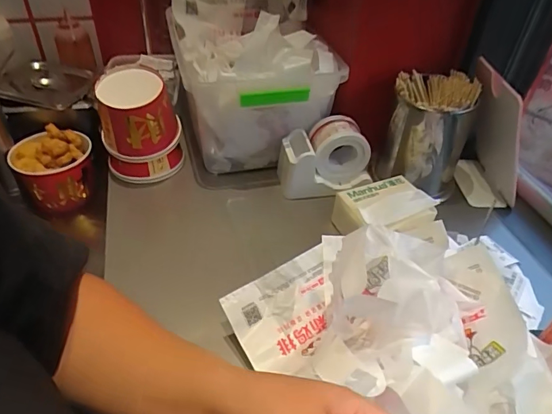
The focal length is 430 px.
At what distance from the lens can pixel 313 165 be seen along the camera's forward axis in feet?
2.271

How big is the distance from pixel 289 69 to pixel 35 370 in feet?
1.702

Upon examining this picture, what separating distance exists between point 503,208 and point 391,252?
1.340 feet

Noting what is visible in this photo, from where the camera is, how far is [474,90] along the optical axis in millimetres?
649

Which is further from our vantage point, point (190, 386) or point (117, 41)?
point (117, 41)

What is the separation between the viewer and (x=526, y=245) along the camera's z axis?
26.54 inches

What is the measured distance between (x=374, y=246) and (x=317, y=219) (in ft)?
0.969

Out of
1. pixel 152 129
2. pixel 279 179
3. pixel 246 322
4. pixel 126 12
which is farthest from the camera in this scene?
pixel 126 12

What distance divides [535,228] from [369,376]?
1.562 ft

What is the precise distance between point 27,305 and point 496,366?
390 millimetres

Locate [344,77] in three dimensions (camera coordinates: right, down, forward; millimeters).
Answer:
(104, -197, 650)

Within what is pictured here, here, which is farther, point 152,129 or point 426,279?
point 152,129

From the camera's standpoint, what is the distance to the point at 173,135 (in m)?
0.700

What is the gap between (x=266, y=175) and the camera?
74.5 centimetres

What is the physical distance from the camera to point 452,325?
0.427 m

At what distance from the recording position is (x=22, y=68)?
2.645ft

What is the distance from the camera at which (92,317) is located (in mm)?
334

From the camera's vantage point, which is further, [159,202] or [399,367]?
[159,202]

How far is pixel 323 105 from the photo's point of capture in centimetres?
70.9

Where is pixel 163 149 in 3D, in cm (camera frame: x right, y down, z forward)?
(-17.8, -9.2, 67.4)

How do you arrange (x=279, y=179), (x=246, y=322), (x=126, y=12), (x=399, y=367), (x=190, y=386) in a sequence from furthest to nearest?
(x=126, y=12), (x=279, y=179), (x=246, y=322), (x=399, y=367), (x=190, y=386)

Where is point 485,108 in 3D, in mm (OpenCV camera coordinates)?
(328, -155, 677)
